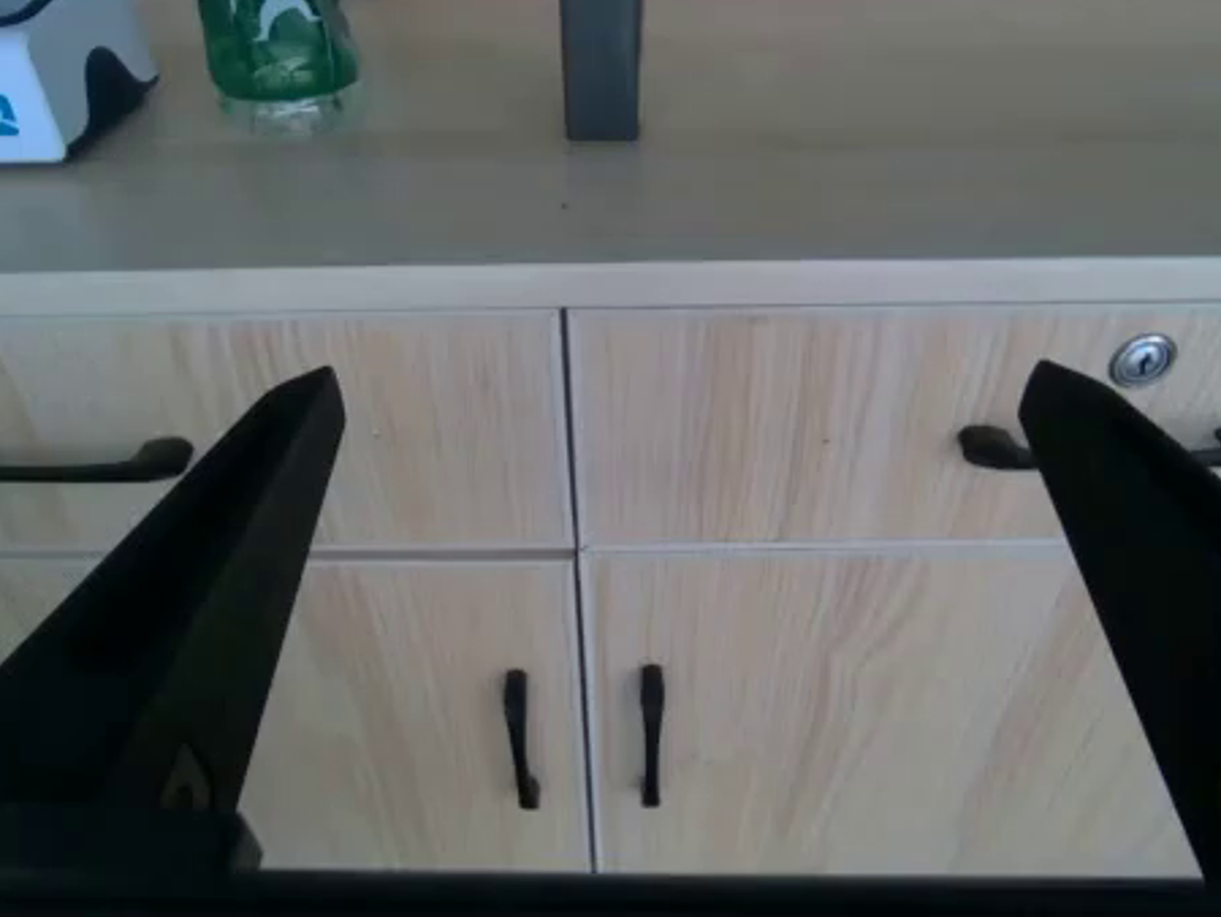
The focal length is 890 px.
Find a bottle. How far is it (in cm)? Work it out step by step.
Pixel: (280, 47)
Edges: (207, 44), (343, 18)
Size in the image = sqrt((343 - 207)^2 + (44 - 18)^2) = 138 px
Actual size: about 5.8 cm
Depth = focal length * actual size / size in the image = 890 * 5.8 / 138 = 37.4 cm
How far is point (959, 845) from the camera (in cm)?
52.7
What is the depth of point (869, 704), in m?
0.42
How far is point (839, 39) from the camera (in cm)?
46.5
